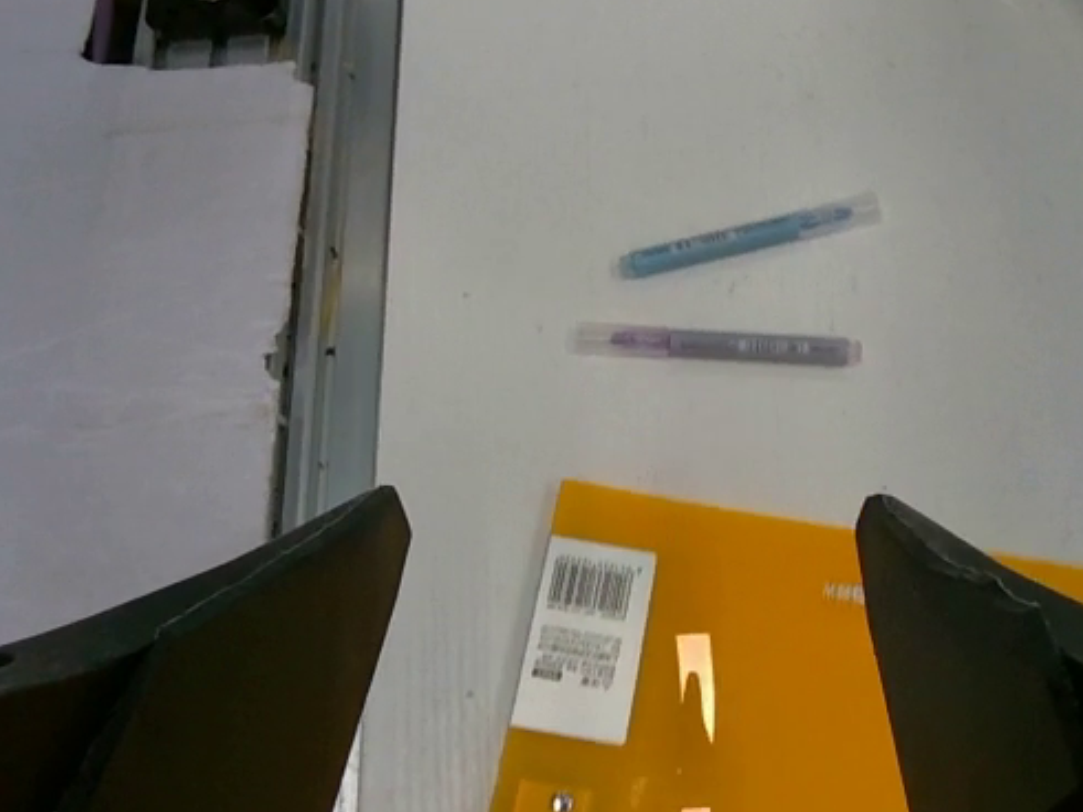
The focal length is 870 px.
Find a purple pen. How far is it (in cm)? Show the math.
Location: (649, 340)
Edges: (576, 337), (858, 353)
Size in pixels = √((858 − 576)² + (353 − 337)²) = 282 px
True size ≈ 12.1 cm
Distance = focal length × true size ÷ size in pixels = 870 × 12.1 ÷ 282 = 37.3 cm
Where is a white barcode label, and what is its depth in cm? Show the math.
Location: (594, 588)
Edges: (567, 736), (602, 545)
Size in pixels = √((602 − 567)² + (736 − 545)²) = 194 px
True size ≈ 7.0 cm
Distance = focal length × true size ÷ size in pixels = 870 × 7.0 ÷ 194 = 31.4 cm
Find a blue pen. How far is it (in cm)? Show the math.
Location: (850, 212)
Edges: (618, 270), (880, 206)
Size in pixels = √((880 − 618)² + (270 − 206)²) = 270 px
True size ≈ 12.4 cm
Distance = focal length × true size ÷ size in pixels = 870 × 12.4 ÷ 270 = 40.0 cm
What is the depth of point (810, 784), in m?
0.31
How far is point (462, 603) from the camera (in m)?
0.34
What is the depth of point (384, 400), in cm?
37.0
